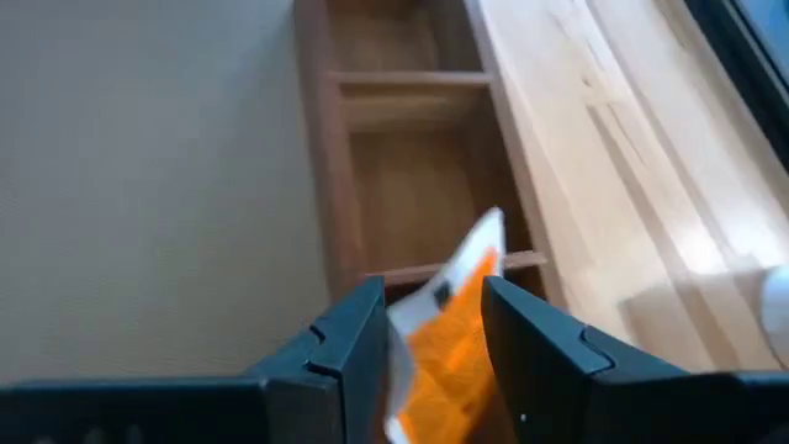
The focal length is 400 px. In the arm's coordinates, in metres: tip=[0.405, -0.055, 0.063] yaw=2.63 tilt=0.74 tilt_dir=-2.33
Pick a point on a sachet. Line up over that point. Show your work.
Sachet: pixel (475, 253)
Going straight down, the gripper lands at: (436, 293)
Error right in the image ≈ 0.013 m
Error up in the image ≈ 0.013 m
Image right, in the arm's axes = (cos(yaw), sin(yaw)) = (cos(2.63), sin(2.63)) = (-0.872, 0.490)
Image up, in the arm's axes = (-sin(yaw), cos(yaw)) = (-0.490, -0.872)
Move = error right · image right + error up · image up = 0.013 · (-0.872, 0.490) + 0.013 · (-0.490, -0.872) = (-0.018, -0.005) m
Goal = tip + move = (0.405, -0.055) + (-0.018, -0.005) = (0.387, -0.060) m
Distance to move = √((-0.018)² + (-0.005)²) = 0.019 m
Lined up already (within 0.02 m)? 0.019 < 0.02, so yes
